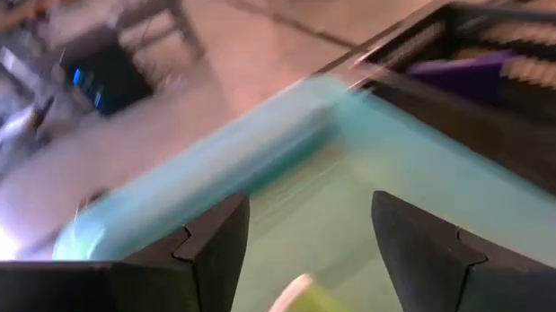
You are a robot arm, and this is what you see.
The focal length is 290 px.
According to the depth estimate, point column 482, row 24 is 22cm from the camera.
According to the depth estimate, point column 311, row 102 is 19cm from the camera.
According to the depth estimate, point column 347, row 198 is 21cm from the camera.
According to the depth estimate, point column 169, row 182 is 19cm from the camera.
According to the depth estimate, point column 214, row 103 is 189cm from the camera.
